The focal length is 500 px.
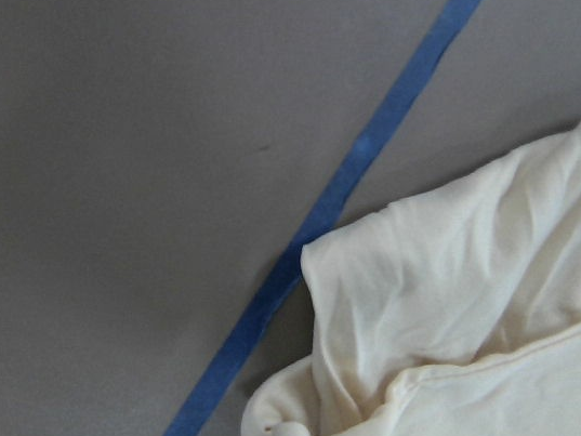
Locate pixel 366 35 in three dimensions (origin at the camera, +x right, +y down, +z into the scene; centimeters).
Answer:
(2.3, -5.6, 15.4)

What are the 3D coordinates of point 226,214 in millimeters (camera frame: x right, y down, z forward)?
(-19, -1, 148)

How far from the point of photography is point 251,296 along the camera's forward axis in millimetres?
155

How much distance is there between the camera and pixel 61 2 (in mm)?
129

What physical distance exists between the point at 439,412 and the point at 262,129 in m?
0.120

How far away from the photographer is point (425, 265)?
0.165 metres

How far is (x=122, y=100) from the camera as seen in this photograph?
13.6 cm

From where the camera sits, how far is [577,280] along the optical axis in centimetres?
18.9

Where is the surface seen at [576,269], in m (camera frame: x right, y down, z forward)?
(0.104, 0.019, 0.188)

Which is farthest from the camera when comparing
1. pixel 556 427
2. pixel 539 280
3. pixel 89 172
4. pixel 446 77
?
pixel 556 427

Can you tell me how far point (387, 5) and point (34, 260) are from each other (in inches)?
5.04

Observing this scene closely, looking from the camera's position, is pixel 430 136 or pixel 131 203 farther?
pixel 430 136

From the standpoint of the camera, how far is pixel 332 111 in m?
0.155

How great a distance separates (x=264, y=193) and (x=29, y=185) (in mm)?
65

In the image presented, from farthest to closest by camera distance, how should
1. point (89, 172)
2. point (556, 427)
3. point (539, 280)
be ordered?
point (556, 427)
point (539, 280)
point (89, 172)

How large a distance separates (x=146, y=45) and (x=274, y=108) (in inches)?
1.56

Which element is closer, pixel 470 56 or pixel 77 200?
pixel 77 200

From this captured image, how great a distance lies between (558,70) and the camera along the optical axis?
6.99 inches

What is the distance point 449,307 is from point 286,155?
7.7 cm

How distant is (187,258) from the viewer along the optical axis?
0.480 feet

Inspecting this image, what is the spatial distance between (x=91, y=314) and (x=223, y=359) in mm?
42

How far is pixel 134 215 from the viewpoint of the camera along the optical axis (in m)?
0.140

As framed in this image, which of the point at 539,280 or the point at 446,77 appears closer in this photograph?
the point at 446,77
